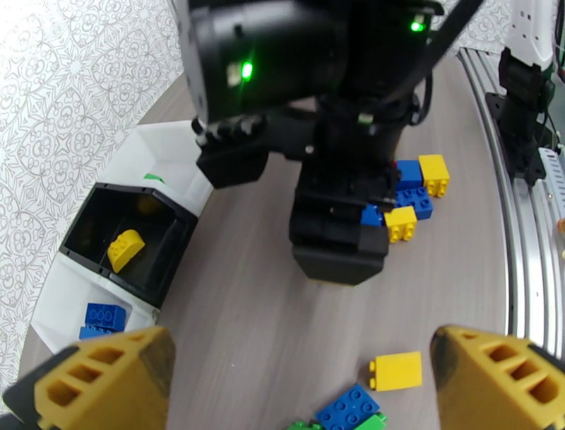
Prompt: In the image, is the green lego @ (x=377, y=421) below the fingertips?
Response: Yes.

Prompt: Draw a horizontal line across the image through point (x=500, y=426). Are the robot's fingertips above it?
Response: Yes.

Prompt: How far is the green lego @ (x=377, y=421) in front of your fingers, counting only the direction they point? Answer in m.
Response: Estimated 0.021 m.

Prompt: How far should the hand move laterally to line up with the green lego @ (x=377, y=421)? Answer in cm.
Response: 6.3 cm right or so.

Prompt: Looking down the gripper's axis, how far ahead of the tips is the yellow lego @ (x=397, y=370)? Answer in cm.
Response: Still 6.0 cm.

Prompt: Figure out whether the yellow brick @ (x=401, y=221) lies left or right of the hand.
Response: Pretty sure it's right.

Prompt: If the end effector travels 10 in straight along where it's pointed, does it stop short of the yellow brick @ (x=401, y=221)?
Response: No.

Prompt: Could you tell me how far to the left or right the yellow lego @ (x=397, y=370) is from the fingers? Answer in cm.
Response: Approximately 8.1 cm right.

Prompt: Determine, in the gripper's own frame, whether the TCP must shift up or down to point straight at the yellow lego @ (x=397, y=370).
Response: In the tool frame, pointing straight at the yellow lego @ (x=397, y=370) requires the gripper to move down.

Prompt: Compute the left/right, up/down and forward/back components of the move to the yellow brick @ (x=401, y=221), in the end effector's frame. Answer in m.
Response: Go 0.104 m right, 0.059 m down and 0.185 m forward.

